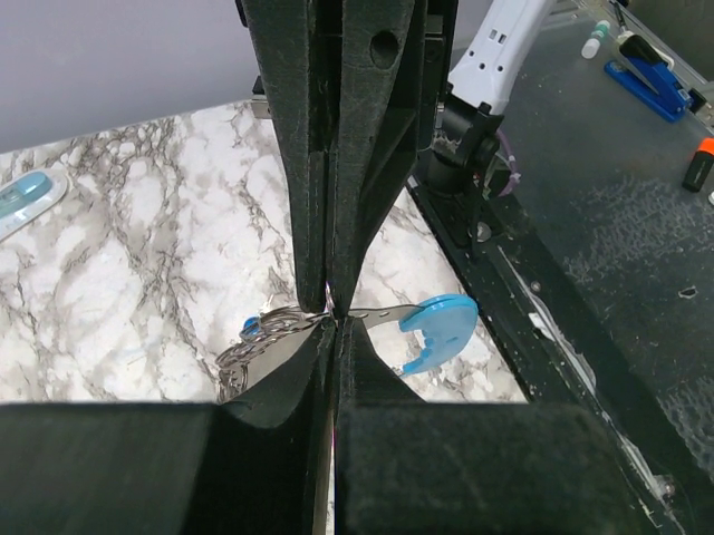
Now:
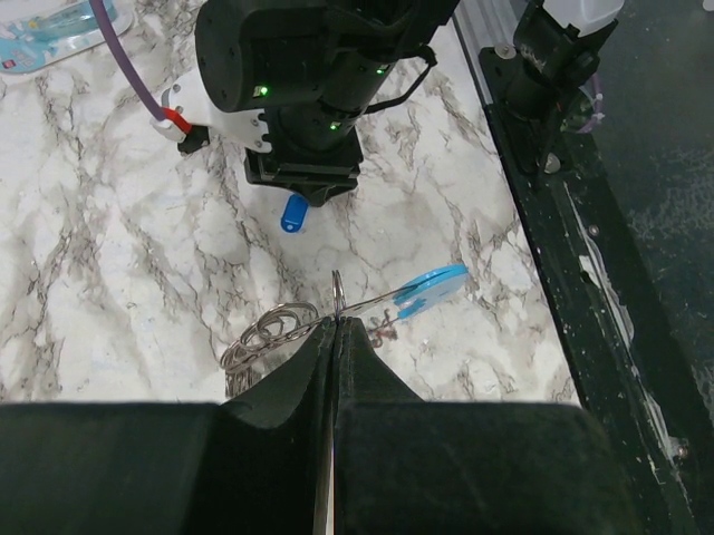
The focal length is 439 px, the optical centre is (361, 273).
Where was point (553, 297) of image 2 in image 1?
[513, 361]
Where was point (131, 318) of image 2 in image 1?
hidden
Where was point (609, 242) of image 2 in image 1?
[552, 294]
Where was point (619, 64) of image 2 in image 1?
[523, 122]
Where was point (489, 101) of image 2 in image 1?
[414, 185]
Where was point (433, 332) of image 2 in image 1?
hidden
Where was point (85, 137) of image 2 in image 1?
[37, 310]
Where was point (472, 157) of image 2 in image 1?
[409, 242]
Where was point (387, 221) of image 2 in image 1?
hidden
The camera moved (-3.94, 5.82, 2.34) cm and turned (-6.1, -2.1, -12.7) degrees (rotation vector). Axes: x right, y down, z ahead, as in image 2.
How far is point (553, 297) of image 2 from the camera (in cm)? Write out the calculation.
In image 1: (513, 361)
Lens distortion: small
Without the rotation = (513, 361) rotated by (6.1, 2.1, 12.7) degrees = (510, 347)
Shift in y = 347 - 297 = 50 px
Pixels from centre = 347 - 273 = 74 px
Depth = (focal length * move down - pixels from centre * move ahead) / shift = (439 * 5.82 - 74 * 2.34) / 50 = (2554.98 - 173.16) / 50 = 2381.82 / 50 = 47.6 cm
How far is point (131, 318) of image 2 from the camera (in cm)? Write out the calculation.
In image 1: hidden, so can't triangulate
Depth by eye: about 40.5 cm
